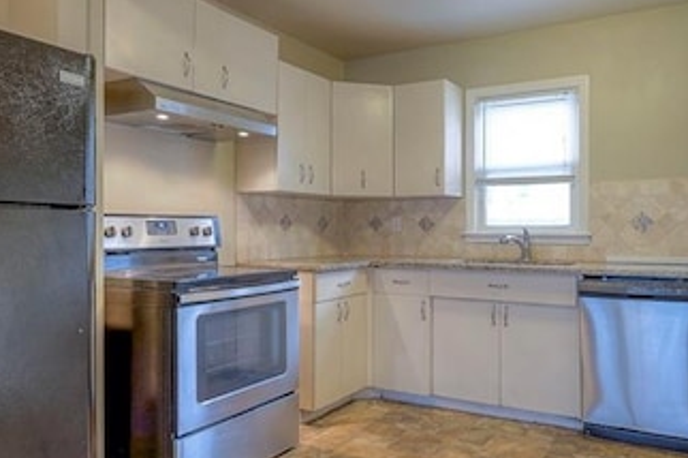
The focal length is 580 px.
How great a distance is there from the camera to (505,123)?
12.3ft

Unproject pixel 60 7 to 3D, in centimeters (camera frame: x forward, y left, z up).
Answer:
(221, 101, 80)

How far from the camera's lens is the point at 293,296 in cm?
286

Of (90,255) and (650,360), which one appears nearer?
(90,255)

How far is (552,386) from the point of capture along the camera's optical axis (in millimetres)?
3033

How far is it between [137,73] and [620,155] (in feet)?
8.64

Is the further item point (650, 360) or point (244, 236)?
point (244, 236)

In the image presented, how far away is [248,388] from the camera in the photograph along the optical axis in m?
2.62

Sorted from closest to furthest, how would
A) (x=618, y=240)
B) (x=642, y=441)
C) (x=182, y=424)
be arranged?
(x=182, y=424)
(x=642, y=441)
(x=618, y=240)

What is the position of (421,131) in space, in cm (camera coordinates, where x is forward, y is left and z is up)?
(378, -53, 64)

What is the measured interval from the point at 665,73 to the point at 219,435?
303cm

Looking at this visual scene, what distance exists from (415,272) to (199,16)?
180cm

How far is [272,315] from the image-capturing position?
2754 mm

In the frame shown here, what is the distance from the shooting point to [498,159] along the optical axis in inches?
148

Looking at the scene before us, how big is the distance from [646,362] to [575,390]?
1.35ft

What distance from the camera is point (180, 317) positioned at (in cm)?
230

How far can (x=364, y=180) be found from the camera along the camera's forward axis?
3899mm

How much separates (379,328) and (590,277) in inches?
52.3

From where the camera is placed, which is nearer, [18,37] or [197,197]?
[18,37]

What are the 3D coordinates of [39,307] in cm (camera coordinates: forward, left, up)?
(177, 86, -23)

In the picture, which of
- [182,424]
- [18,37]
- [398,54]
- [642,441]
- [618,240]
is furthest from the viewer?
[398,54]

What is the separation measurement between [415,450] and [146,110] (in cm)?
199

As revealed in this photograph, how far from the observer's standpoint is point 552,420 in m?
3.08
